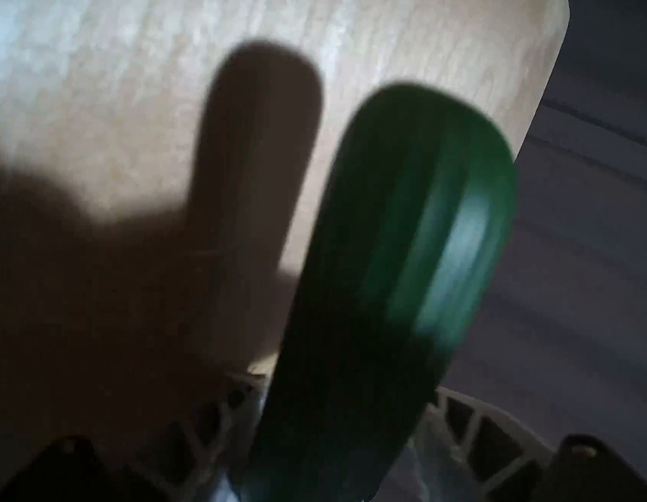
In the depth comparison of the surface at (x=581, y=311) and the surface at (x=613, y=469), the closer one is the surface at (x=613, y=469).
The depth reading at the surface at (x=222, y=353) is 96mm.
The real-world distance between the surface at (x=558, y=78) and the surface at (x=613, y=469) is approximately 963mm.
